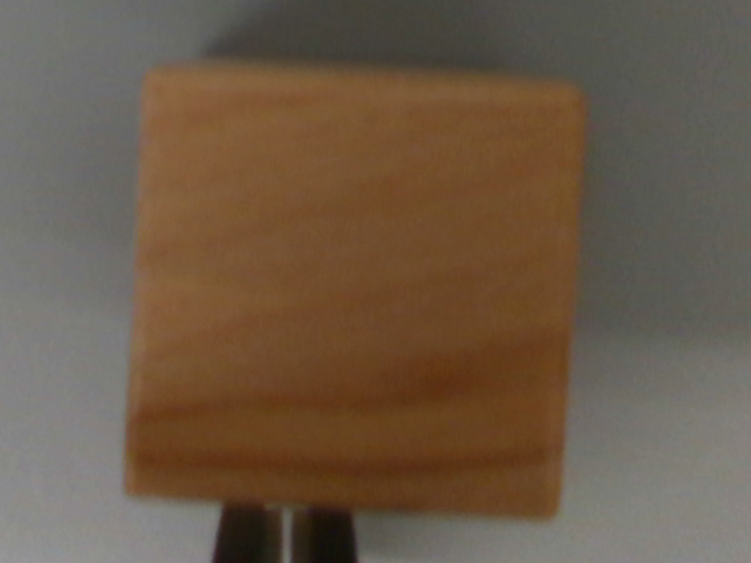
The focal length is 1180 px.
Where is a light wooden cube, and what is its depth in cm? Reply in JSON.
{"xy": [356, 251], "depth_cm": 11.6}
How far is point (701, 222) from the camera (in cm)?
15.9
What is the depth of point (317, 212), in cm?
11.6
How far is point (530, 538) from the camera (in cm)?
16.3
